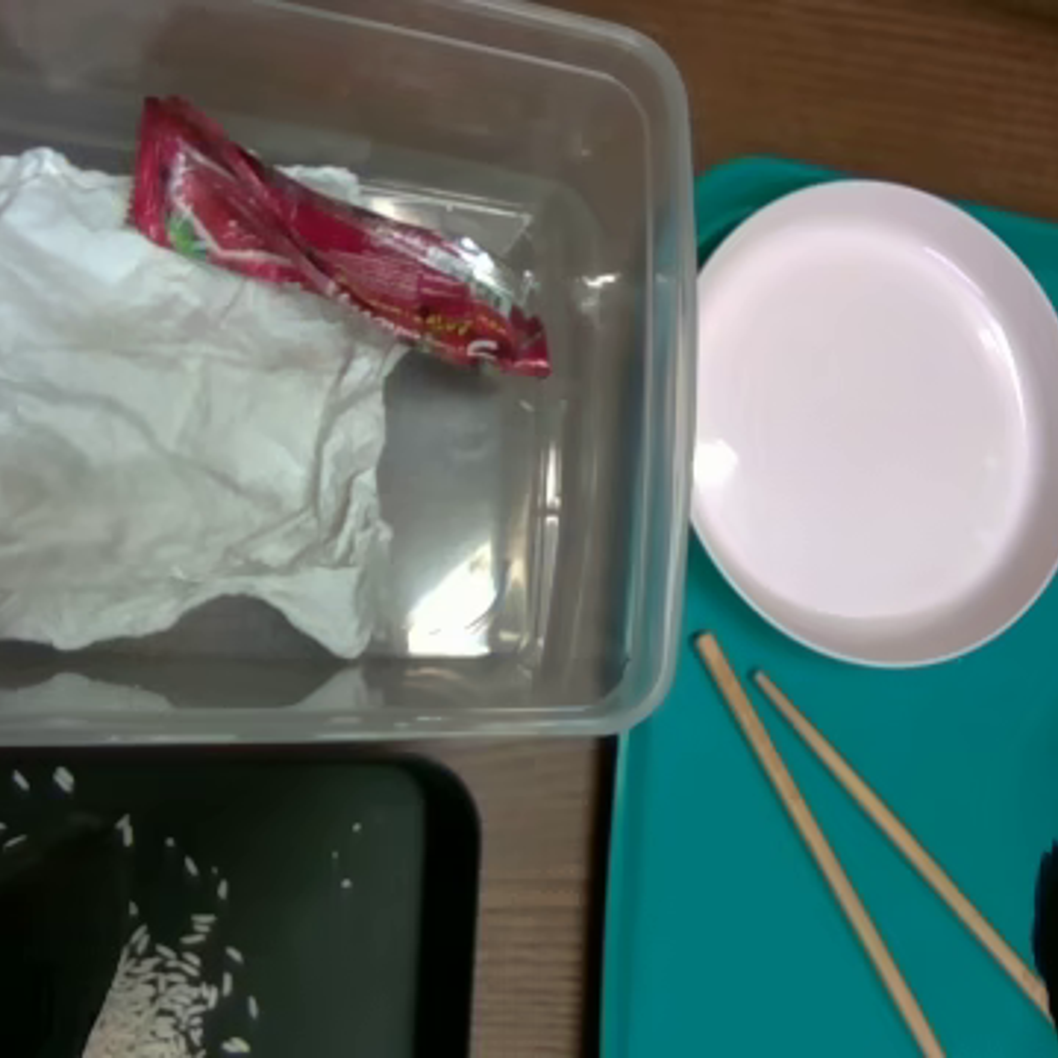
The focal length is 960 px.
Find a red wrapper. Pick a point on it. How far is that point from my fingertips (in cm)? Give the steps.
Where the fingertips would meet: at (576, 870), depth ~ 9.5 cm
Red wrapper: at (218, 207), depth ~ 28.2 cm
Ahead = object depth - fingertip depth = 28.2 - 9.5 = 18.7 cm
Right of the fingertips ~ -10.8 cm
Down from the fingertips ~ -13.0 cm
Total distance = sqrt(ahead**2 + right**2 + down**2) = sqrt(18.7**2 + (-10.8)**2 + (-13.0)**2) = 25.2 cm
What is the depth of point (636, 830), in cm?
34.1
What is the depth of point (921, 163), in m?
0.406
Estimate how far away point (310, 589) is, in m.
0.292
